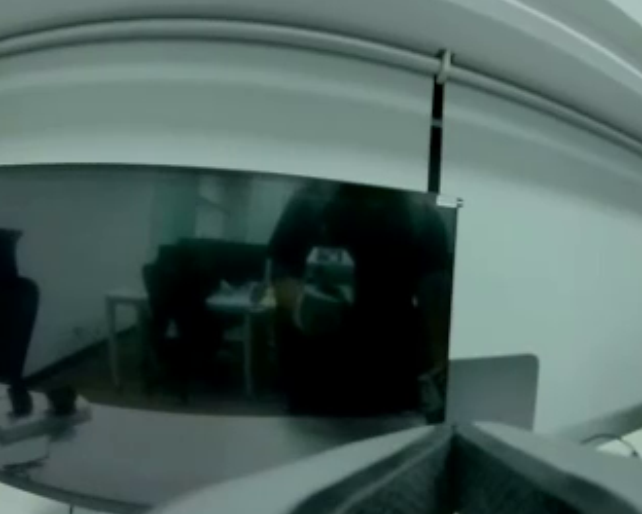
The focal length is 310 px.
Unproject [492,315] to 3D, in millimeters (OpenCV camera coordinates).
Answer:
(366, 129, 592)

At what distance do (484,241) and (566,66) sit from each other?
0.453 metres

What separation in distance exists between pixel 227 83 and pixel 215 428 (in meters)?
0.602

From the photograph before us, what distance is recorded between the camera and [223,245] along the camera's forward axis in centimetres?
25.6

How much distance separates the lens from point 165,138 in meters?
0.594

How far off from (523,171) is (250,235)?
2.153ft

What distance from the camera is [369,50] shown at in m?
0.583

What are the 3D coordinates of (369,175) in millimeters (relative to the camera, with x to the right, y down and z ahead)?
(90, -161, 604)

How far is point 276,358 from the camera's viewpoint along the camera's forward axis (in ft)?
0.847

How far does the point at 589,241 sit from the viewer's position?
1.976 ft

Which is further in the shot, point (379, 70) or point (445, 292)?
point (379, 70)

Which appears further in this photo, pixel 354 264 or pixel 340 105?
pixel 340 105

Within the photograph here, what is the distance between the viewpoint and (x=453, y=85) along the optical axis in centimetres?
61.8

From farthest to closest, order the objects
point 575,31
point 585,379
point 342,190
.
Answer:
1. point 585,379
2. point 575,31
3. point 342,190

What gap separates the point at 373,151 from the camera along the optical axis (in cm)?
60.6

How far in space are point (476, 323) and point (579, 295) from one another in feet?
1.046

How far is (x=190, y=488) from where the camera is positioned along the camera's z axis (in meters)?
0.259

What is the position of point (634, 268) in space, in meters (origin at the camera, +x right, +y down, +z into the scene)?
(0.894, 0.022, 0.598)

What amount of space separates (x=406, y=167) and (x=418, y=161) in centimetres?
3.2

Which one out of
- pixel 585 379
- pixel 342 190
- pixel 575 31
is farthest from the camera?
pixel 585 379

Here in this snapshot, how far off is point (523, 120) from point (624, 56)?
360mm

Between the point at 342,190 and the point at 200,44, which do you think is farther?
the point at 200,44

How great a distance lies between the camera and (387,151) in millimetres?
607
